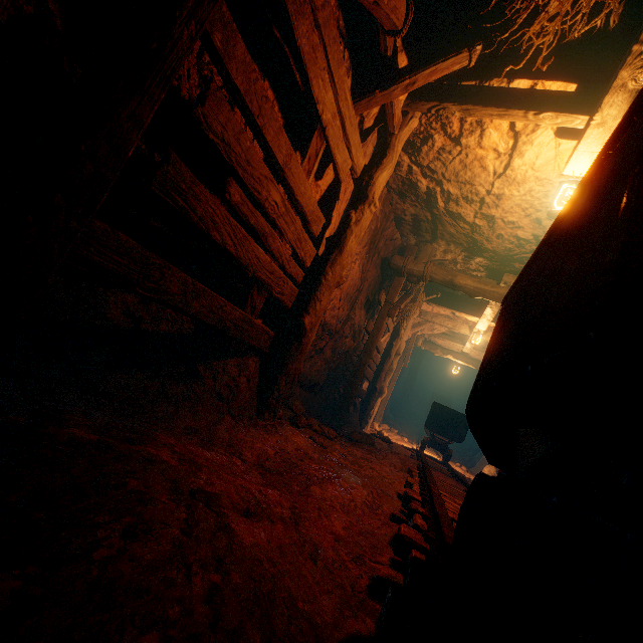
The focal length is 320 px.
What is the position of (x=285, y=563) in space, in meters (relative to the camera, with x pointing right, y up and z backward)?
(-0.15, -1.04, -1.38)

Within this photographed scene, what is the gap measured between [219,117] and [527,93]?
3243mm

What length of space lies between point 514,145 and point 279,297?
11.9 feet

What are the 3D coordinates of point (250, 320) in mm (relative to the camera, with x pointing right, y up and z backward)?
(-642, 5, -2912)

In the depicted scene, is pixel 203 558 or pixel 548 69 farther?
pixel 548 69

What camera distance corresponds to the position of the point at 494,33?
3152 millimetres

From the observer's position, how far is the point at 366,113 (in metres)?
3.67

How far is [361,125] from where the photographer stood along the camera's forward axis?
3861mm

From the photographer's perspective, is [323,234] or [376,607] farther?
[323,234]

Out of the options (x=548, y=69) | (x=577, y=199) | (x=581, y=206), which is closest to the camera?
(x=581, y=206)

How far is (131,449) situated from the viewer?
150 cm

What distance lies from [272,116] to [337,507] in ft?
9.49

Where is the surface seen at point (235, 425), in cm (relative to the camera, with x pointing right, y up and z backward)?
(-79, -96, -297)

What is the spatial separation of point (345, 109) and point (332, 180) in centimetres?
85

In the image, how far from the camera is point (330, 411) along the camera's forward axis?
8305mm

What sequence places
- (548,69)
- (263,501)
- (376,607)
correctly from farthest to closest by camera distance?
(548,69) > (263,501) > (376,607)

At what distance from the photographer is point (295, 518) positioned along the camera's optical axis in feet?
6.09

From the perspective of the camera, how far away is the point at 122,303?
7.72 ft

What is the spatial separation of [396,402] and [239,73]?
1866cm

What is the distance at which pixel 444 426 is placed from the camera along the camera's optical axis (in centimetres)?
862

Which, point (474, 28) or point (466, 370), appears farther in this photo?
point (466, 370)

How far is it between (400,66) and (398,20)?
0.84 m

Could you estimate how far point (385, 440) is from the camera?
760 cm
